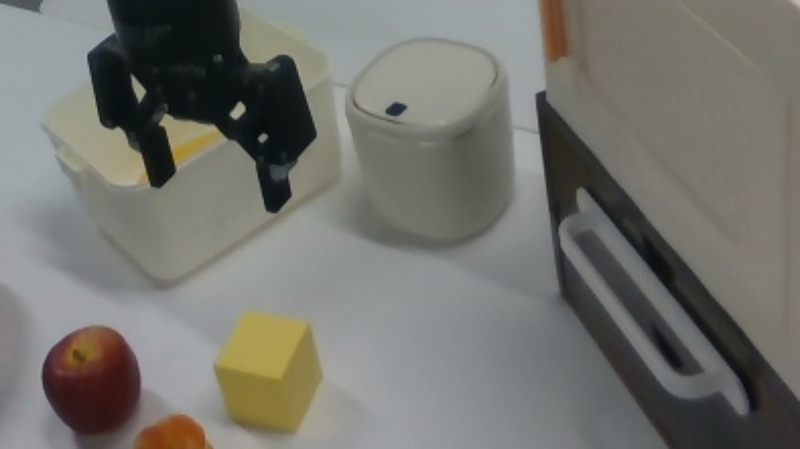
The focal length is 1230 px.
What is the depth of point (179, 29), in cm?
70.0
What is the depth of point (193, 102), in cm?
73.8
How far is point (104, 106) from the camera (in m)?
0.80
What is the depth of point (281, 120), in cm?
71.6
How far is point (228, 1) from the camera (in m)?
0.72
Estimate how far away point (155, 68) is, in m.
0.71
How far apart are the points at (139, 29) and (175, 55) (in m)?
0.03
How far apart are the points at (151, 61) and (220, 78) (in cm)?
4.3
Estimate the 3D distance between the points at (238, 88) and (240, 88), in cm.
0.2
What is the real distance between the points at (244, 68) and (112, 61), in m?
0.10
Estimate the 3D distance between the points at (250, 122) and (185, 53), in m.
0.07
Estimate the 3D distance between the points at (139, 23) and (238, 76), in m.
0.07
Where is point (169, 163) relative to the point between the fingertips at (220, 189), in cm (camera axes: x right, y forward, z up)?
-3.4, 2.4, 1.5
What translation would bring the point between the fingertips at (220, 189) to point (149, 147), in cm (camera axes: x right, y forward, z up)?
-4.6, 0.4, 2.7
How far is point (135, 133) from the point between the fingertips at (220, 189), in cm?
6.6
